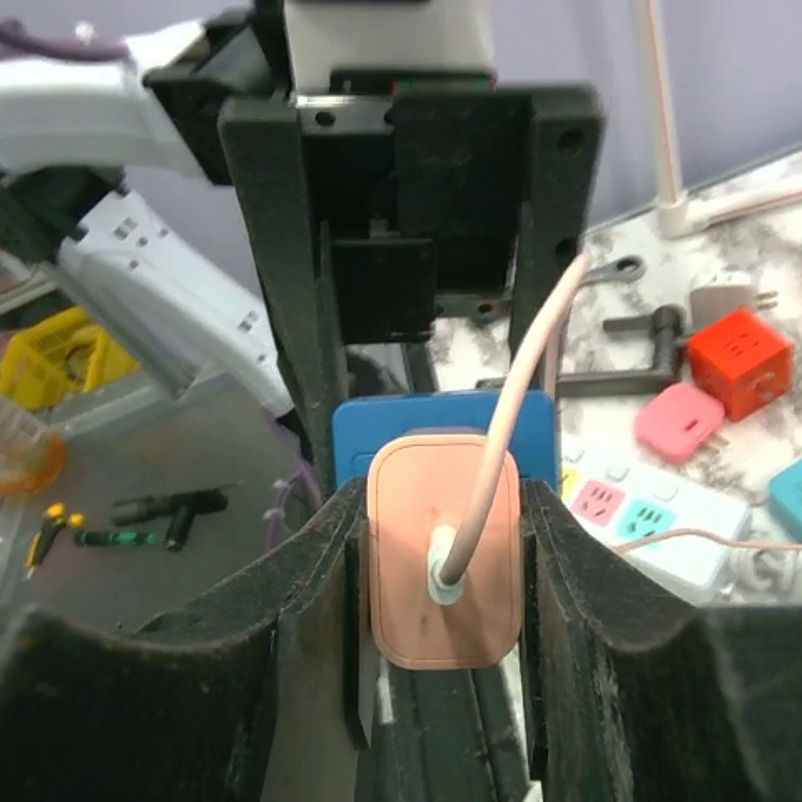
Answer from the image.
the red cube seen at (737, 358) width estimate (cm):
7.7
